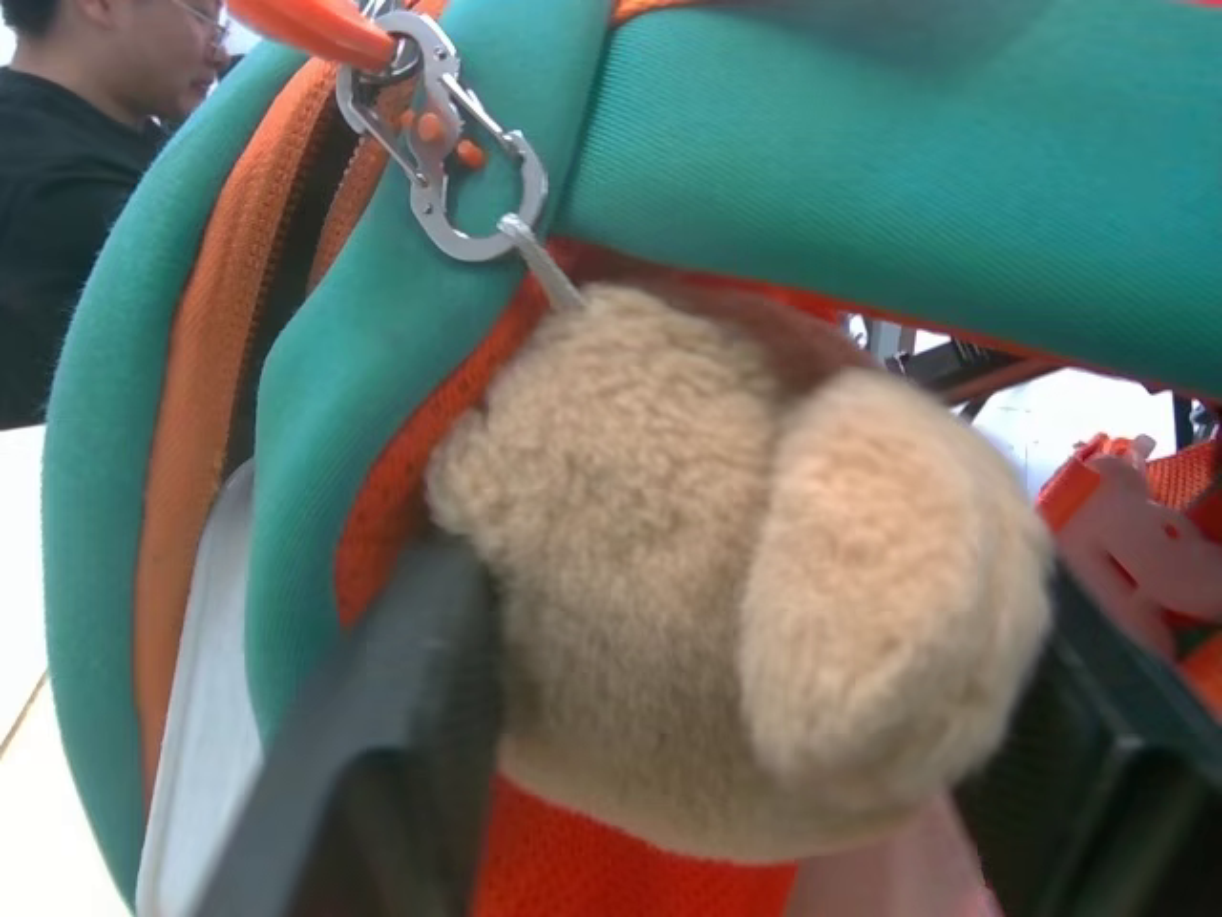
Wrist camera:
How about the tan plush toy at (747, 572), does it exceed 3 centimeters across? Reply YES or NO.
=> YES
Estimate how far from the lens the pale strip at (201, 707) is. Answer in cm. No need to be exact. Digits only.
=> 10
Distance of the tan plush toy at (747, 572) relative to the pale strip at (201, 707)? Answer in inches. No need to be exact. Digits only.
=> 3
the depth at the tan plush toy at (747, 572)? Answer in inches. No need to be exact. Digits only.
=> 3
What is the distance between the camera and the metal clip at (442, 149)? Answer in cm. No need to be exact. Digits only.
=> 8
